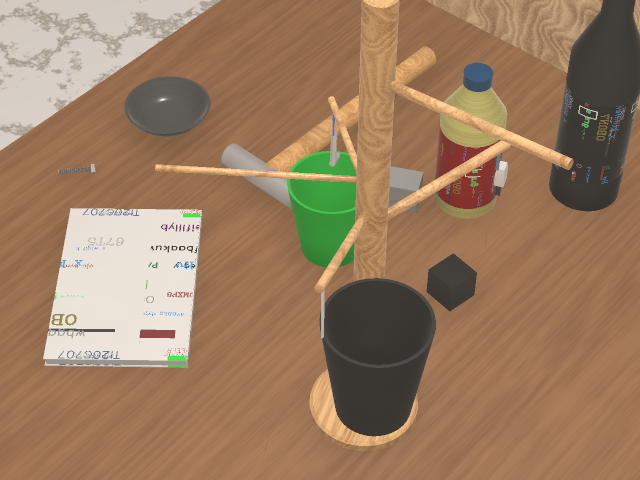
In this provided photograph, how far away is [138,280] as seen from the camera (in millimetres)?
1486

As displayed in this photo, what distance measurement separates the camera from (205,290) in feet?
4.896

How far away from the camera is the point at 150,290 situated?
147.7 centimetres

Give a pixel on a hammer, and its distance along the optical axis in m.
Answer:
(315, 135), 1.615 m

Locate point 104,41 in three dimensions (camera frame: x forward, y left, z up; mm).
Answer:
(3253, 482, 444)

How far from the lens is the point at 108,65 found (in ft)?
10.488

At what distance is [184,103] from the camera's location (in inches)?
66.15

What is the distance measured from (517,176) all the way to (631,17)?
257 mm

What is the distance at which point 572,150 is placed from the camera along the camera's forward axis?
1.520 m

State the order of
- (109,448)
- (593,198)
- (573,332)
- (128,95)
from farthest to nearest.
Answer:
(128,95) > (593,198) > (573,332) > (109,448)

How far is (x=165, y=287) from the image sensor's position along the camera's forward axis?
4.856 feet

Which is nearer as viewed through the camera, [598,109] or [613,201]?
[598,109]

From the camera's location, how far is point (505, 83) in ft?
5.625

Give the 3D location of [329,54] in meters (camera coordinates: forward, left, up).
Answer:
(1.750, -0.011, 0.223)

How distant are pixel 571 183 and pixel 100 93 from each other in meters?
0.557

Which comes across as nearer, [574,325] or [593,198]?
[574,325]

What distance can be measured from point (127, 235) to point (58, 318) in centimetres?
12.8

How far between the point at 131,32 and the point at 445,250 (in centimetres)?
189.2
